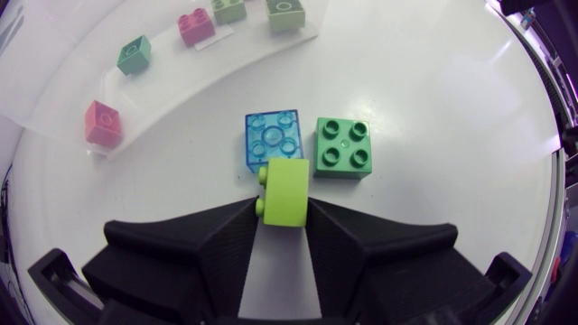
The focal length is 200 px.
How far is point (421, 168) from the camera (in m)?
0.120
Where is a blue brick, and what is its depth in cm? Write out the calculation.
Location: (274, 140)
Opposite edges: (245, 144), (300, 137)
Size in pixels = sqrt((300 - 245)^2 + (144 - 137)^2) = 55 px
Actual size: about 3.1 cm
Distance from the camera = focal length * actual size / size in pixels = 200 * 3.1 / 55 = 11.3 cm
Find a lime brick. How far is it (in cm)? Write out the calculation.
Location: (286, 191)
Opposite edges: (279, 225), (283, 157)
Size in pixels = sqrt((283 - 279)^2 + (225 - 157)^2) = 68 px
Actual size: about 3.4 cm
Distance from the camera = focal length * actual size / size in pixels = 200 * 3.4 / 68 = 10.0 cm
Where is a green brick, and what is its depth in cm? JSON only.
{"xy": [343, 148], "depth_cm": 10.9}
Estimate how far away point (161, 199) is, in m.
0.123
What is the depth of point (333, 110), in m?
0.139
